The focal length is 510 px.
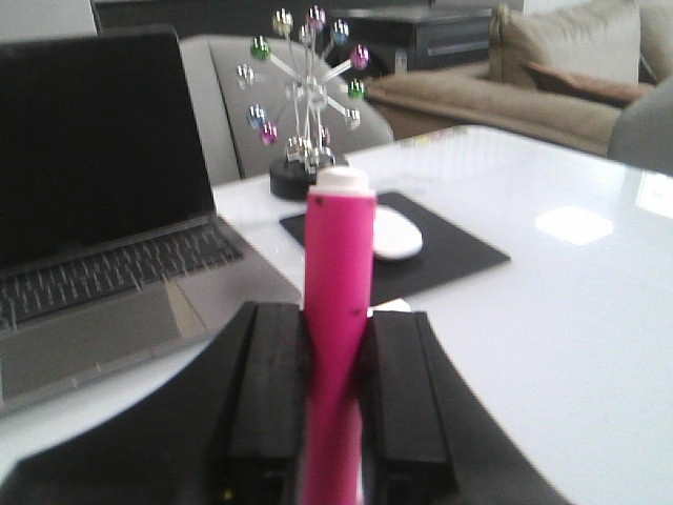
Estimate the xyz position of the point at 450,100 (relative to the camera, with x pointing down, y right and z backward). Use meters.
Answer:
(-0.355, 0.313, -1.431)

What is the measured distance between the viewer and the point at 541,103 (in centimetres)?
122.9

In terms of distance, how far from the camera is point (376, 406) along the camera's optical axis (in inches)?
3.29

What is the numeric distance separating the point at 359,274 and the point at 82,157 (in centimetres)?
48.0

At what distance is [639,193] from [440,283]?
32.6cm

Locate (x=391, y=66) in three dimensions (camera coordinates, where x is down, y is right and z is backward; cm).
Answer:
(-58.4, 19.6, -186.4)

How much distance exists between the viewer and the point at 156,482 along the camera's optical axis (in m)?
0.062

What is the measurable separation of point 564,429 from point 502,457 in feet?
0.930

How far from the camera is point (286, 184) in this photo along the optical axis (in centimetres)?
63.2

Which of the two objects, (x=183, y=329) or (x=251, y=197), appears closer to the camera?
(x=183, y=329)

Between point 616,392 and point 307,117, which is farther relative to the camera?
point 307,117

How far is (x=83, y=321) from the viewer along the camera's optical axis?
41.2 centimetres

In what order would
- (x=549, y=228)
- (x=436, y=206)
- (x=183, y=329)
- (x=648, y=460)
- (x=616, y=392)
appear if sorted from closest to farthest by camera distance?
(x=648, y=460)
(x=616, y=392)
(x=183, y=329)
(x=549, y=228)
(x=436, y=206)

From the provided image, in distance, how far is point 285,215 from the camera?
0.601 meters

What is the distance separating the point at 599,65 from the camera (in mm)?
1764

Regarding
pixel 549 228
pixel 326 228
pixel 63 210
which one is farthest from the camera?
pixel 549 228

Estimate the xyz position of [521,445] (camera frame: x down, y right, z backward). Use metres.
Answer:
(0.127, 0.108, -0.306)

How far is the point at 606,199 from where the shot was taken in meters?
0.607

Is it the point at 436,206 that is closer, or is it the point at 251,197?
the point at 436,206

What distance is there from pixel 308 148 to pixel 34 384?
0.395 meters

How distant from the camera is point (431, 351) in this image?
9.8 centimetres

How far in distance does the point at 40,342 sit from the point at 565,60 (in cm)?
166.2

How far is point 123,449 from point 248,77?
560 mm
